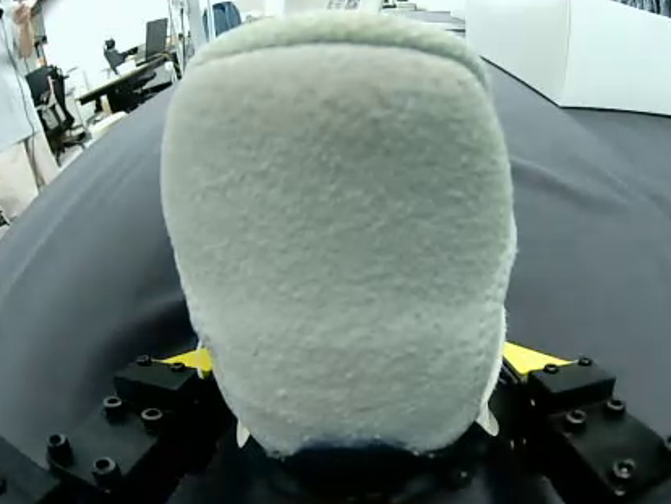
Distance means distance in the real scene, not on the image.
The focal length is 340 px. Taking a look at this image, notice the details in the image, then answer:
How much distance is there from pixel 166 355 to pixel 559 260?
0.654ft

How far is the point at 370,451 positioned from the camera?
0.223 feet

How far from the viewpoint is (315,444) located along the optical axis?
0.068 meters

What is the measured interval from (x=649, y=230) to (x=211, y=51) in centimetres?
24.3

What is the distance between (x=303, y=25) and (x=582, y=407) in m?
0.098

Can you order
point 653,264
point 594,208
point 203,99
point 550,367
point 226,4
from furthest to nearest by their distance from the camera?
point 226,4
point 594,208
point 653,264
point 550,367
point 203,99

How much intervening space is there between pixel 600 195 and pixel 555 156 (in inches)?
2.30

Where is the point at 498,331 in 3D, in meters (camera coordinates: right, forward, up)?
(0.032, 0.061, -0.016)

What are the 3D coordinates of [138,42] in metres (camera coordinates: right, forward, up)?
(-2.907, 3.572, 2.848)

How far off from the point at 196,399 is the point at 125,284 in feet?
0.445

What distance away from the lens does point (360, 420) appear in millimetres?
64

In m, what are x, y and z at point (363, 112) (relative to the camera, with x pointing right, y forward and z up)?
(0.004, 0.044, 0.019)

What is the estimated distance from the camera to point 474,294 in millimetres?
55

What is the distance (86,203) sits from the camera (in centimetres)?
26.9

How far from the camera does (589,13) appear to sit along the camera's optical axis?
0.714 ft

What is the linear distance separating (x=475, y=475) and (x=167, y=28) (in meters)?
2.535

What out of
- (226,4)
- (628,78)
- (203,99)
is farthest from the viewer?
(226,4)

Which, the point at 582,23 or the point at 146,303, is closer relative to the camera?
the point at 146,303

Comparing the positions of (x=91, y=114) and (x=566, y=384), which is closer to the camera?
(x=566, y=384)

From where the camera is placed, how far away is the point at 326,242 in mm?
51

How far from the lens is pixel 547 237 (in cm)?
16.2

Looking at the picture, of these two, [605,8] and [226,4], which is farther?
[226,4]

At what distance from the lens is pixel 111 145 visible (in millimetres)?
399
